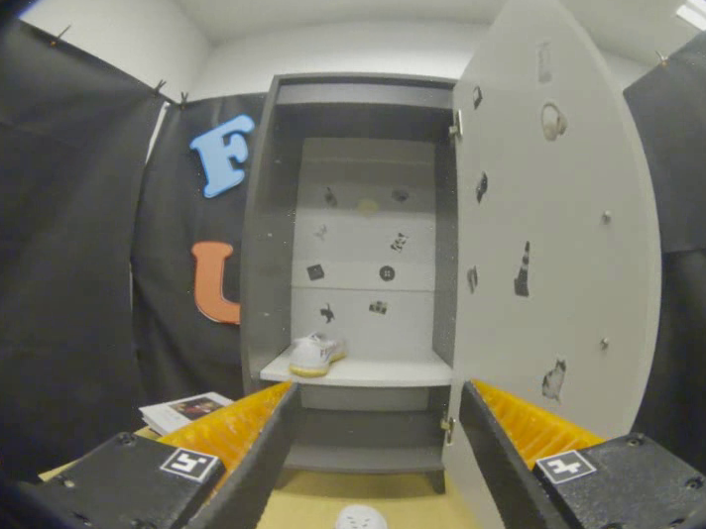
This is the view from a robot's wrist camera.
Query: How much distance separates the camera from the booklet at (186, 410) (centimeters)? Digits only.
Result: 65.6
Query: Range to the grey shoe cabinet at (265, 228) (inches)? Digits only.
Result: 22.6
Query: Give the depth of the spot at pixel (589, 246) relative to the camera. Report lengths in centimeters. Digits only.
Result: 19.1
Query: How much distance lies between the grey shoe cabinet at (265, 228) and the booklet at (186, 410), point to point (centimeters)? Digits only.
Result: 58.1
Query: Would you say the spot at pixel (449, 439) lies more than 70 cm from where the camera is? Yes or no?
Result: No.
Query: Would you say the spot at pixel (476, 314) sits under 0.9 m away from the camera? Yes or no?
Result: Yes.
